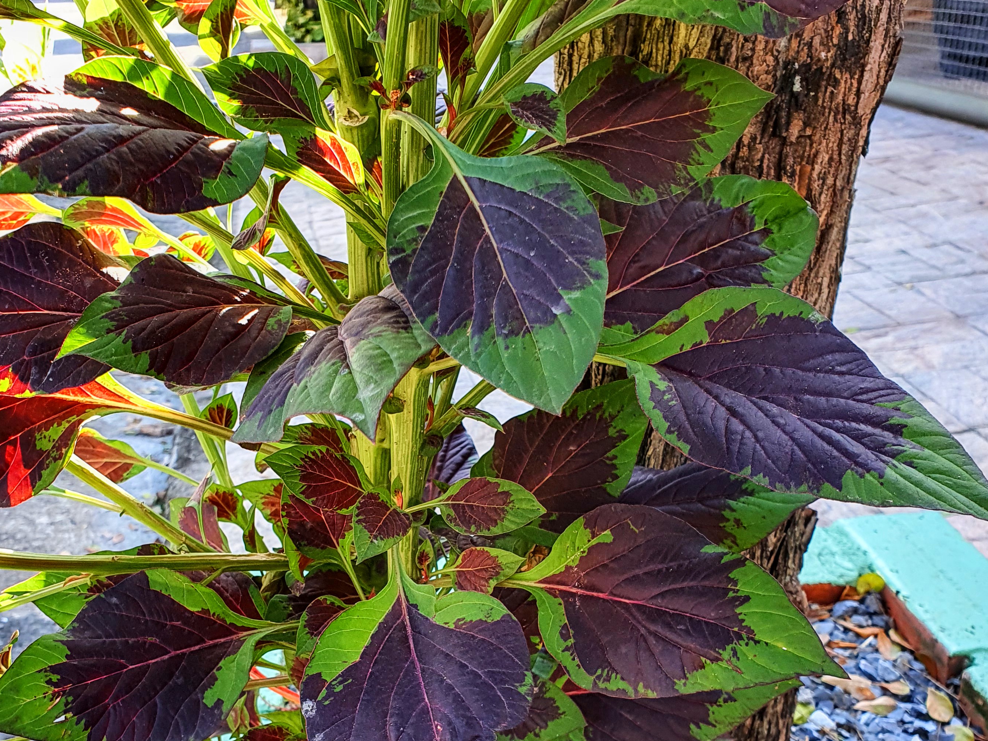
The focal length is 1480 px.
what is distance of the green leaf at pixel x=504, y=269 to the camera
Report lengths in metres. Roughly 0.578 metres.
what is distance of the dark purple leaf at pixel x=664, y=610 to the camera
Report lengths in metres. Roughly 0.726 metres.
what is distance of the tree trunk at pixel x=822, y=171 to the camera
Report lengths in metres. Roughly 0.927 metres.
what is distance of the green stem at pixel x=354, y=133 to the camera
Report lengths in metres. Roughly 0.701 metres.
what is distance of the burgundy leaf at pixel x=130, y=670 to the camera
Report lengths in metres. Roughly 0.726 metres.
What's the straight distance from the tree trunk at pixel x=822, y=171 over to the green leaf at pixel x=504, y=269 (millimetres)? Roughly 426 millimetres.
